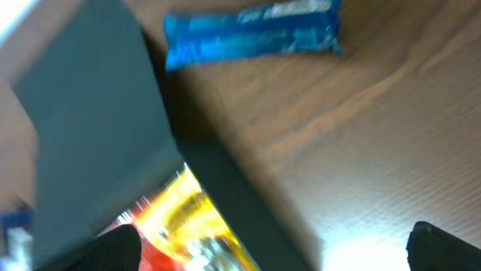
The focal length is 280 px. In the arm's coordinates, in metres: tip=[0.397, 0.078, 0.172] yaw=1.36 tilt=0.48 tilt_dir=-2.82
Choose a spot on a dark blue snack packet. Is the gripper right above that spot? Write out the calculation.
Dark blue snack packet: at (288, 27)
Spot straight below the gripper: (320, 176)
Error right in the picture: about -0.024 m
Error up in the picture: about 0.130 m
Picture right, in the arm's axes = (cos(yaw), sin(yaw)) = (cos(1.36), sin(1.36)) = (0.209, 0.978)
Picture up, in the arm's axes = (-sin(yaw), cos(yaw)) = (-0.978, 0.209)
Move = error right * picture right + error up * picture up = -0.024 * (0.209, 0.978) + 0.130 * (-0.978, 0.209) = (-0.132, 0.004) m
Target = tip + move = (0.397, 0.078) + (-0.132, 0.004) = (0.265, 0.082) m
Length of the move = sqrt((-0.132)^2 + 0.004^2) = 0.132 m
Lined up (within 0.02 m)? 0.132 >= 0.02, so no
